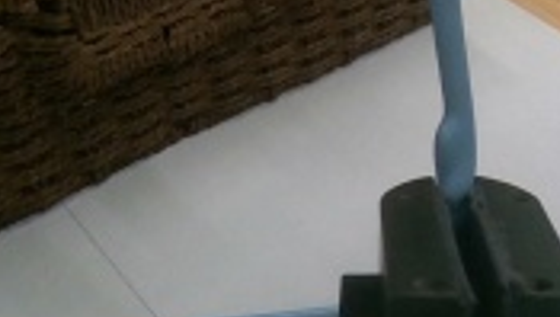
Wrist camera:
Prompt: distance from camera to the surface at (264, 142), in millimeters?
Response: Looks like 359 mm.

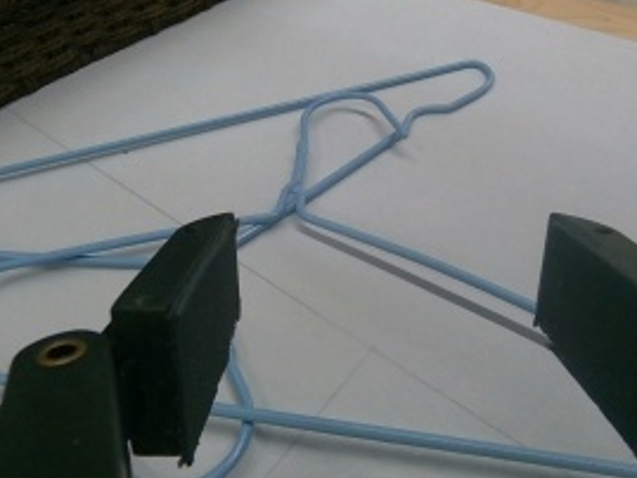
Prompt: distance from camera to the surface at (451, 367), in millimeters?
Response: Looks like 193 mm.

